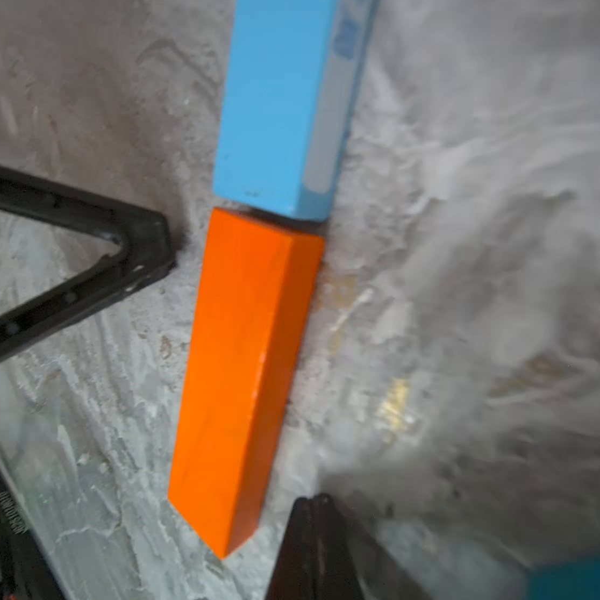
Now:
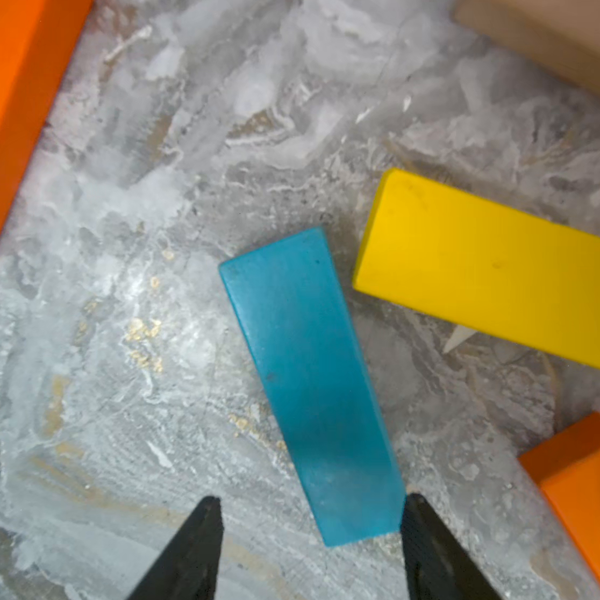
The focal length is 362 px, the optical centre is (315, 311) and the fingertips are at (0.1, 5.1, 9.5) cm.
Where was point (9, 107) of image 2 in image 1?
[255, 411]
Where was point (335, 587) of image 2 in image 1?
out of view
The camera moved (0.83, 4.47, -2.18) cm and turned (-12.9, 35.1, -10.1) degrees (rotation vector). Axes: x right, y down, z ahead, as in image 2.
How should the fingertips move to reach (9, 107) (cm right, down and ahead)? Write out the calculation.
In image 1: (255, 411)
Lens distortion: small, but non-square pixels can throw off triangulation
Depth by eye ≈ 8.9 cm
Right of the camera ≈ -7.6 cm
Down from the camera ≈ -4.7 cm
From the fingertips = (right, down, depth) − fingertips = (-7.6, -4.7, 8.9) − (0.1, 5.1, 9.5) = (-7.7, -9.8, -0.6) cm
Between the fingers? no
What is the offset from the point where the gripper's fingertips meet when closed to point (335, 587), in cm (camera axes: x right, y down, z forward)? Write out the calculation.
In image 1: out of view, so can't triangulate
Depth by eye ≈ 13.6 cm
Right of the camera ≈ 0.8 cm
Down from the camera ≈ 9.7 cm
From the fingertips = (right, down, depth) − fingertips = (0.8, 9.7, 13.6) − (0.1, 5.1, 9.5) = (0.7, 4.6, 4.1) cm
Between the fingers? no
